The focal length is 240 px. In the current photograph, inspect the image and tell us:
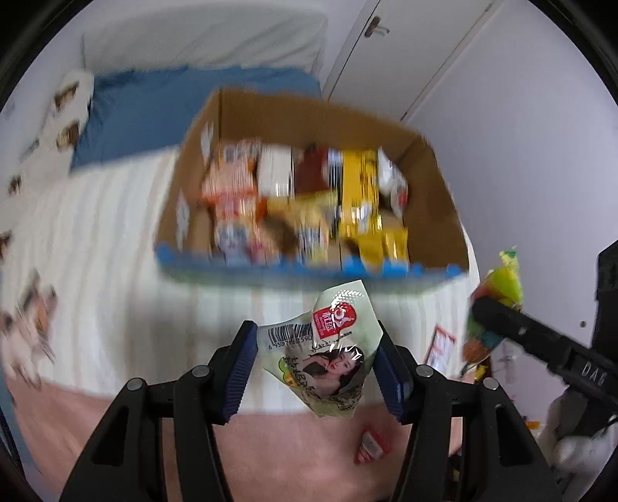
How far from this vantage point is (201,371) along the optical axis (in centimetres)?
7.3

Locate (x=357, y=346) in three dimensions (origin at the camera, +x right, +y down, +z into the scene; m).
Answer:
(0.019, 0.036, 0.093)

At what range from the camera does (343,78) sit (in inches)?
46.21

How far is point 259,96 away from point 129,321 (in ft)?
0.952

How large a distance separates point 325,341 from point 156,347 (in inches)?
7.42

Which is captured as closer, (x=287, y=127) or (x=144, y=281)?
(x=144, y=281)

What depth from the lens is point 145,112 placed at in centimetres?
61.1

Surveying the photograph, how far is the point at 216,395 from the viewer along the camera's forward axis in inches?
2.58

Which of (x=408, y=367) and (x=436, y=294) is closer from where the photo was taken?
(x=408, y=367)

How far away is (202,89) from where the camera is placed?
2.422ft

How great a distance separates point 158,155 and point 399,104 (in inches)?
68.62

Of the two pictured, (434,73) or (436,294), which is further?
(434,73)

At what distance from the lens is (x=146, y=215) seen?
8.42 inches

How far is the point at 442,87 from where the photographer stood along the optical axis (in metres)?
1.105

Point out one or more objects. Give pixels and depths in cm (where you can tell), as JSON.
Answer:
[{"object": "blue pillow", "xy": [155, 104], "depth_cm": 63.6}, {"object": "open cardboard box", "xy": [433, 185], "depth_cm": 30.8}, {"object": "small red packet", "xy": [371, 448]}, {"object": "striped bed cover", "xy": [97, 251]}, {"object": "pale green snack packet", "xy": [328, 348], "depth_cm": 9.4}]

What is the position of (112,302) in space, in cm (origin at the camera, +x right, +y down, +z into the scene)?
(-20.6, 4.4, 18.0)

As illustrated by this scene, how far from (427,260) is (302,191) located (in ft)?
0.642

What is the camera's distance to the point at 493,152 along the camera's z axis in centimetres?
95.7
